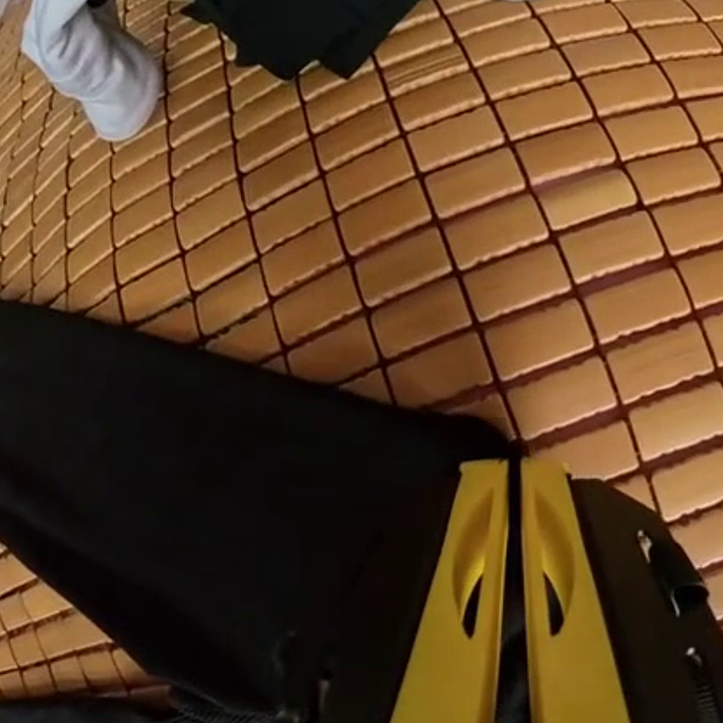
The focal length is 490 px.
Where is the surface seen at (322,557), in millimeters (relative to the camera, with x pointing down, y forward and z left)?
(73, 179, 17)

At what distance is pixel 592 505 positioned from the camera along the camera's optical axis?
0.288ft

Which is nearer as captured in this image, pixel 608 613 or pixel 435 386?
pixel 608 613

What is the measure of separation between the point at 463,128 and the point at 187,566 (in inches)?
8.47

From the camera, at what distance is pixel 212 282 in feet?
0.729

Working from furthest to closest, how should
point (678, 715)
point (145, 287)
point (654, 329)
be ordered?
point (145, 287) > point (654, 329) > point (678, 715)

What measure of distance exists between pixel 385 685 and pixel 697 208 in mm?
190

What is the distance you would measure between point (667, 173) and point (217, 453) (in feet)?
0.695

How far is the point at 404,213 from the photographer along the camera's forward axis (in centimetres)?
19.4

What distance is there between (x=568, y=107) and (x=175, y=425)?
8.25 inches

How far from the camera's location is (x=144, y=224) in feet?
0.798

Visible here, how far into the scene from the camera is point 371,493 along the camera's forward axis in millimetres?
176

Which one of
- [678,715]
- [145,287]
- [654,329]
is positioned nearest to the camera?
[678,715]

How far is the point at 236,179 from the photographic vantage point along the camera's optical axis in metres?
0.228

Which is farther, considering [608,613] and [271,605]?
[271,605]

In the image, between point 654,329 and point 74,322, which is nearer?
point 654,329

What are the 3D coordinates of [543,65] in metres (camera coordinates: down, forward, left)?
(-0.132, 0.187, -0.069)

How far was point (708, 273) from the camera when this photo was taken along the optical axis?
5.94 inches

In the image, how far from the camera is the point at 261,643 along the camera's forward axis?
0.598 feet

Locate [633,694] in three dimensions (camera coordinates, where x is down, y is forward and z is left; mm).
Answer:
(46, 50, -36)

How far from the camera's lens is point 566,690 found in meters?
0.054

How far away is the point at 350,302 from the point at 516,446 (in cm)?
8.4

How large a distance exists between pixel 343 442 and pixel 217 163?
0.491 ft
